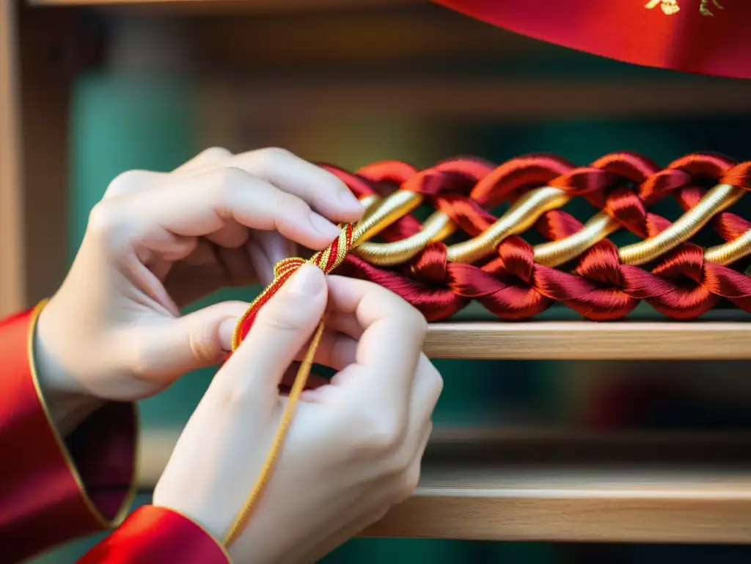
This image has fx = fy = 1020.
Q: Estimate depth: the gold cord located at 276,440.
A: 394 millimetres
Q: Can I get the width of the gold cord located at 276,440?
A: 4 millimetres
